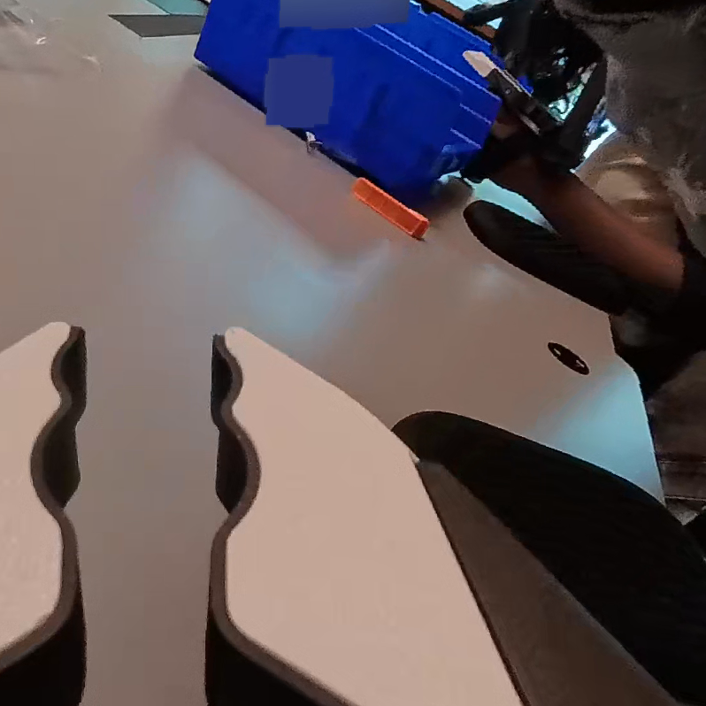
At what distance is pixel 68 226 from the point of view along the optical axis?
35.7 centimetres

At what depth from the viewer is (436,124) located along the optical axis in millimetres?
700

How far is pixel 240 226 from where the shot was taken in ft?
1.567

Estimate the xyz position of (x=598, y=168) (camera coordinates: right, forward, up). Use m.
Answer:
(0.264, 0.974, 0.216)

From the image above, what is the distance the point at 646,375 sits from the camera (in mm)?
962

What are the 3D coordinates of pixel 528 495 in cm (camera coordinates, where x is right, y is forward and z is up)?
(7.3, 36.4, -6.7)

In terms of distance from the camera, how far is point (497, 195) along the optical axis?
967 millimetres

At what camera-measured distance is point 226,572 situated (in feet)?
0.248

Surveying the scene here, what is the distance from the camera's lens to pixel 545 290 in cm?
73.2

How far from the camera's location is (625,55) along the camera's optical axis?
0.314 metres

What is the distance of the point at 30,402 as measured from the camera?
3.70 inches

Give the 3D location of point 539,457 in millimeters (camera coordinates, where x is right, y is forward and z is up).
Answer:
(85, 401, -54)
